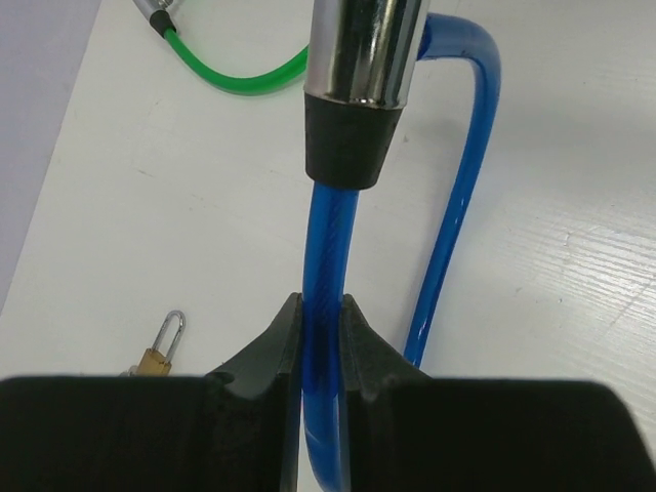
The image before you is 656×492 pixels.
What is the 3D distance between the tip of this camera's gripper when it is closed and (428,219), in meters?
0.14

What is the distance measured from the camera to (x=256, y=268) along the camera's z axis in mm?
330

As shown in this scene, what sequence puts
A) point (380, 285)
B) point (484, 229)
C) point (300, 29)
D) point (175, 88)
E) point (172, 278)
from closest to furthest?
point (484, 229), point (380, 285), point (300, 29), point (172, 278), point (175, 88)

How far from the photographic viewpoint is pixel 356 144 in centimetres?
9.4

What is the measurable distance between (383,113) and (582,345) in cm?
19.7

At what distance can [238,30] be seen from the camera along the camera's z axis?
0.37 m

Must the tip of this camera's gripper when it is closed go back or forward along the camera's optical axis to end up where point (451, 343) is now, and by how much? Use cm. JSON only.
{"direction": "forward", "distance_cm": 10.1}

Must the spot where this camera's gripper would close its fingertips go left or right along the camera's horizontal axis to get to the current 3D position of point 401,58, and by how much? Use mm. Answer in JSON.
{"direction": "right", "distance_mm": 19}

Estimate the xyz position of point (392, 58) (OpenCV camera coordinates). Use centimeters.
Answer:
(1.3, -4.2, 8.6)

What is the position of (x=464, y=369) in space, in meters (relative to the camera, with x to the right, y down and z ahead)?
(0.083, 0.073, 0.245)

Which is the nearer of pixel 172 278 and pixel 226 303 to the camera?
pixel 226 303

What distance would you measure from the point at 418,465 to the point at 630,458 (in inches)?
0.64

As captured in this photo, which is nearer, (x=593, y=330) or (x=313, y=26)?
(x=313, y=26)

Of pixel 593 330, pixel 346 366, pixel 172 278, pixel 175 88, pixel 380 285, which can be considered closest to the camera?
pixel 346 366

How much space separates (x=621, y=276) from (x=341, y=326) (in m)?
0.18

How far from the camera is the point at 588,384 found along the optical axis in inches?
1.36

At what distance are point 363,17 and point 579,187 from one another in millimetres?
197

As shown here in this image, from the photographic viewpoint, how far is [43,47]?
463 millimetres

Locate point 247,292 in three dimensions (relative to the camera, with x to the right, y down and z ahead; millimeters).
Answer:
(-69, 34, 332)

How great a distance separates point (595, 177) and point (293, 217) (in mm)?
203

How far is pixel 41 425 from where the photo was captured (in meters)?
0.03

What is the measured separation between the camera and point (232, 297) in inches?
13.36

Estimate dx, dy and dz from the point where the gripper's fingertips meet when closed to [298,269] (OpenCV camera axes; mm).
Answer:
(-21, -5, 160)

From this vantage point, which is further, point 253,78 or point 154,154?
point 154,154

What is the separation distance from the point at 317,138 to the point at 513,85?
207 millimetres

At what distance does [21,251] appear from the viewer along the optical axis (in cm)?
52.1

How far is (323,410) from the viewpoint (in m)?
0.13
